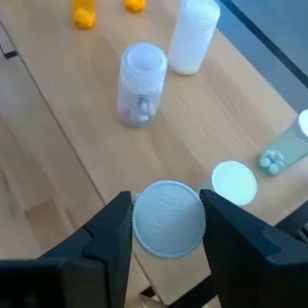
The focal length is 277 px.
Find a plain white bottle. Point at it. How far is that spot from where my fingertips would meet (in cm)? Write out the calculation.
Where the fingertips would meet: at (169, 201), depth ≈ 10.9 cm
Plain white bottle: at (192, 34), depth ≈ 22.6 cm
Forward = object depth - fingertip depth = 22.6 - 10.9 = 11.7 cm
Right of the fingertips ≈ 3.1 cm
Down from the fingertips ≈ -11.7 cm
Distance = √(forward² + right² + down²) = √(11.7² + 3.1² + (-11.7)²) = 16.8 cm
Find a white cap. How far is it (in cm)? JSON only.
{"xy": [168, 219], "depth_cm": 9.8}
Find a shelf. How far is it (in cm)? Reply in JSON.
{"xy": [222, 128], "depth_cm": 24.4}
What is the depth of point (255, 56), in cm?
175.2
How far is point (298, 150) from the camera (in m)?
0.191
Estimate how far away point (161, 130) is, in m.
0.236
